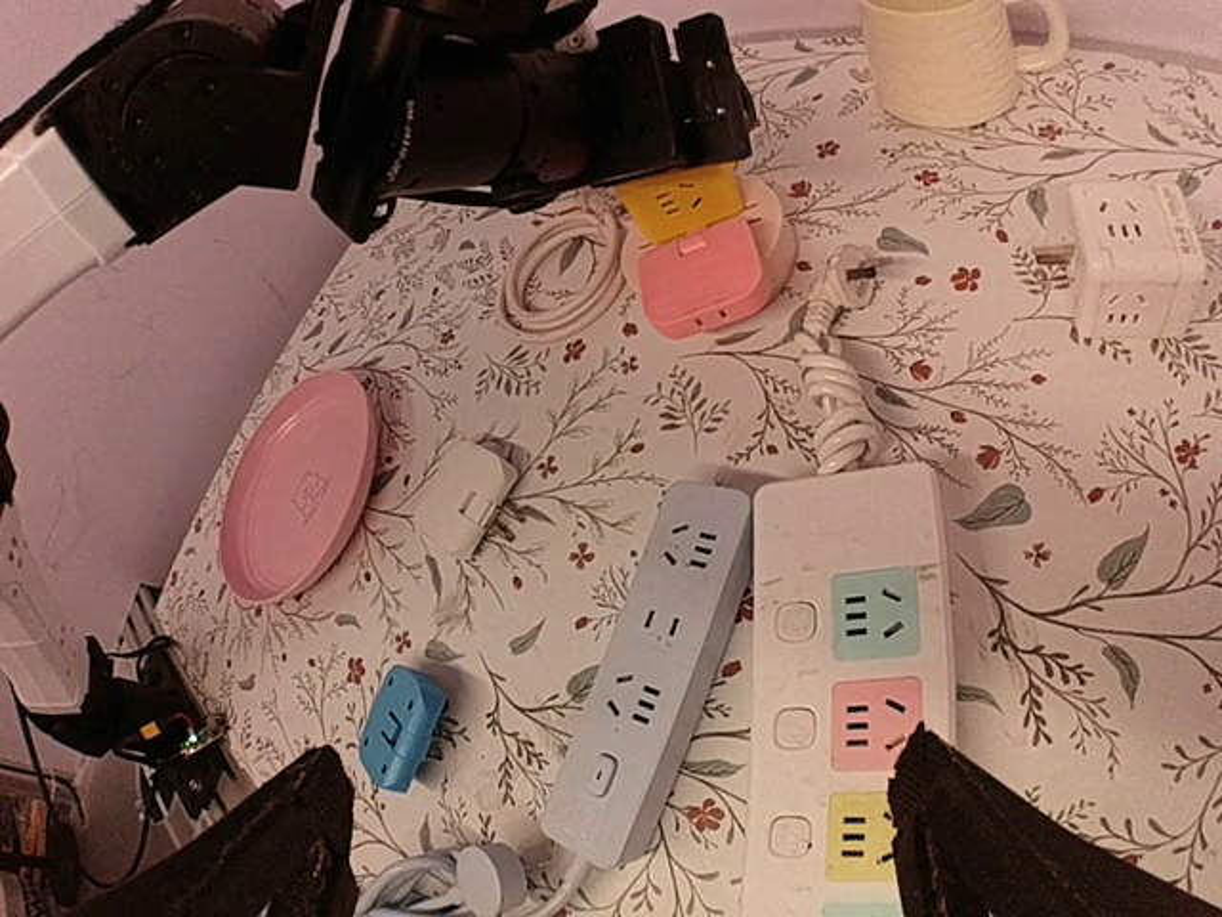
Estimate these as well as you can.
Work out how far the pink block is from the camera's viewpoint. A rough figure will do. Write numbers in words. thirty-two centimetres
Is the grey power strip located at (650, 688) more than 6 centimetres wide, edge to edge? no
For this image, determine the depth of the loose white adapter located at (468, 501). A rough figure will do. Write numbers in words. thirty-seven centimetres
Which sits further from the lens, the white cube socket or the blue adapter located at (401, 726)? the blue adapter
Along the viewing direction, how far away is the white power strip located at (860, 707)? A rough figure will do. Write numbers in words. twenty-one centimetres
